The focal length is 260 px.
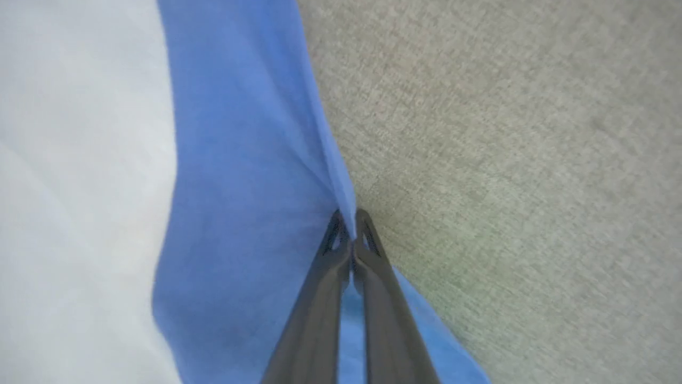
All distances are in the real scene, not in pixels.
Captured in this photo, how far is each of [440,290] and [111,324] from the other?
0.14 metres

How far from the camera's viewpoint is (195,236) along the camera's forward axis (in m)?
0.10

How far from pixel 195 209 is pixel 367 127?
67 millimetres

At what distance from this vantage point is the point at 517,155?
0.08m

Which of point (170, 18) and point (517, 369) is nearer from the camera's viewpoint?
point (170, 18)

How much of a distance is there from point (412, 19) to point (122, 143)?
10.4 centimetres

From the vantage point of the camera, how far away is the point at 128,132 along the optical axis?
88 mm

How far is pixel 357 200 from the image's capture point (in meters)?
0.09

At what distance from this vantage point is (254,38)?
0.264 ft

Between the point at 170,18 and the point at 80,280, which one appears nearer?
the point at 170,18

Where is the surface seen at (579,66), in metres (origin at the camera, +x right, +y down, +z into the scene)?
(0.075, -0.039, 0.079)

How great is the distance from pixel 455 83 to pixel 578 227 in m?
0.07

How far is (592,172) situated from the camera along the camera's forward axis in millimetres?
85

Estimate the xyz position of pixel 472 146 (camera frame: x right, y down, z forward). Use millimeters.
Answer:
(42, -14, 84)

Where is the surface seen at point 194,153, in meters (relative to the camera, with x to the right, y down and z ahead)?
(-0.050, -0.013, 0.090)

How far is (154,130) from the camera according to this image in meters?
0.09

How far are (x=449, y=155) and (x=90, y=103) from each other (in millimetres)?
120

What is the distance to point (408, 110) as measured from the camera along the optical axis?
0.271 ft

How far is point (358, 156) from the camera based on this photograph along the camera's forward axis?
0.09m
